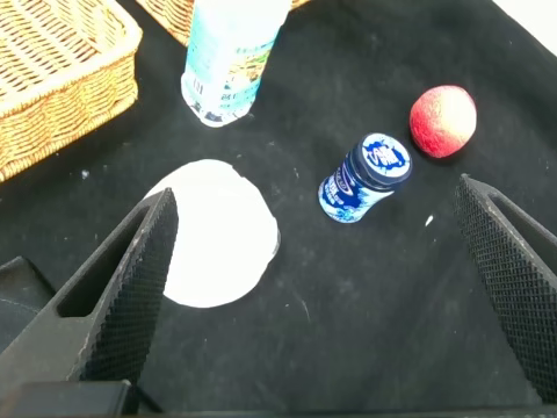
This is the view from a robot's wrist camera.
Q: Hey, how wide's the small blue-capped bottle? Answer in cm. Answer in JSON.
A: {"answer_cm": 4.3}
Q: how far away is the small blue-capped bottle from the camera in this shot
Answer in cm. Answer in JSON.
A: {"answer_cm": 27.9}
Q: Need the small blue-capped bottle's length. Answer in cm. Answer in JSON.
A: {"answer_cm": 8.7}
